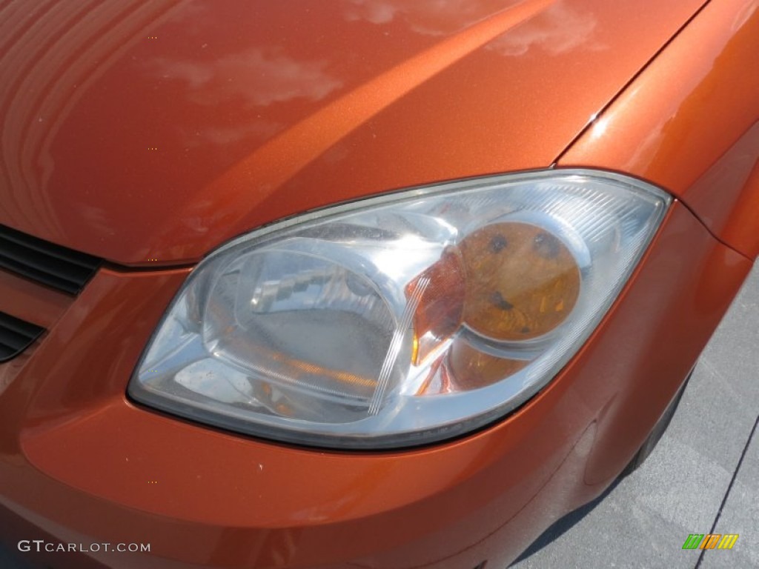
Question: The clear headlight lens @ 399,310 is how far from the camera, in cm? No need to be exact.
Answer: 98 centimetres

